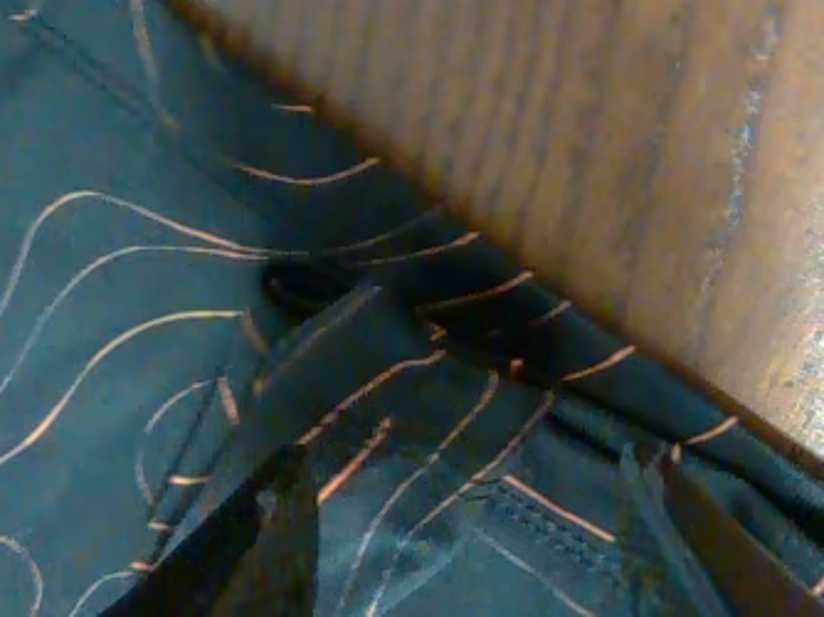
Operator: Where is the navy garment at 136,401 left-right relative to the gripper fingers, and how far? In millimeters, please. Digits only. Positive means right.
Robot: -59
Operator: I'd like the distance from the camera to the navy garment at 136,401. In millimeters, please. Digits only.
Robot: 144
